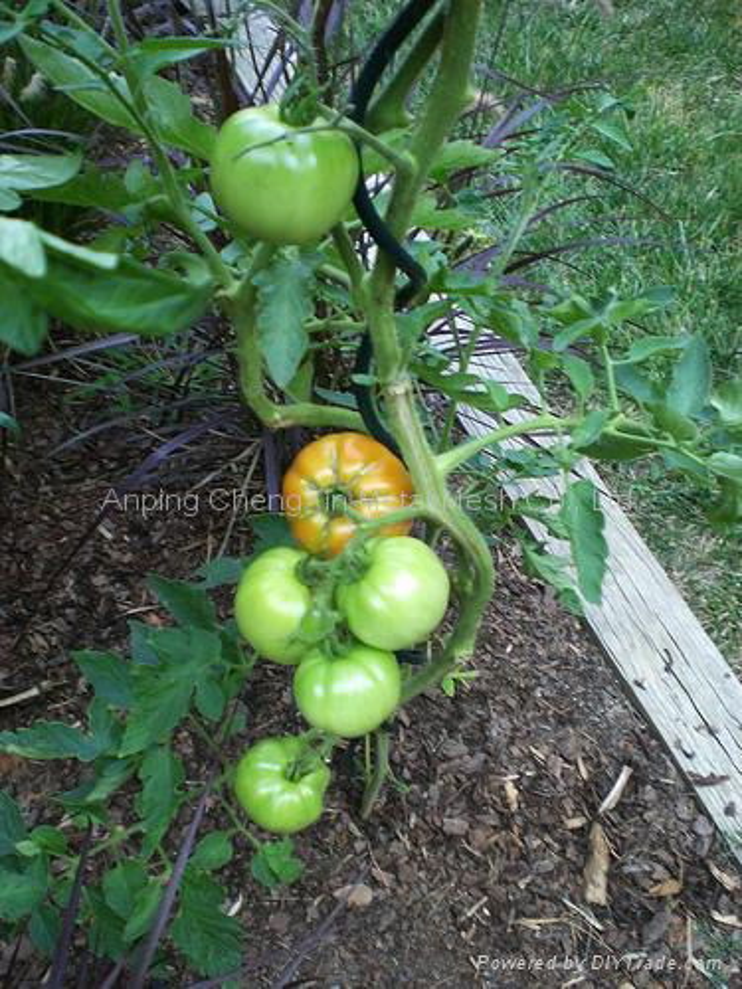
[request] Hey, which is nearer the camera, the large green tomato at (281,177) or the green leaf at (115,107)?
[reply] The large green tomato.
[request] What's the z-distance of the ripening orange tomato at (343,491) from the camera? Use centimeters.
[reply] Around 83.8 centimeters.
[request] Estimate the distance between the camera and point (4,283). Use centimeters.
[reply] Around 58.8 centimeters.
[request] Tell which is farther away: point (291,792) or point (394,566).
[reply] Point (291,792).
[request] Depth reading at point (681,426)? Use centimeters.
[reply] Around 85.8 centimeters.
[request] Measure how far the large green tomato at (281,177) and point (4,283) are from each other. Use centimeters.
[reply] Around 15.0 centimeters.
[request] From the green leaf at (115,107), how far is the ripening orange tomato at (343,491)? Use centimeters.
[reply] Around 24.6 centimeters.
[request] Now find how far point (291,792) is from point (681,426). Use centimeters.
[reply] Around 33.6 centimeters.
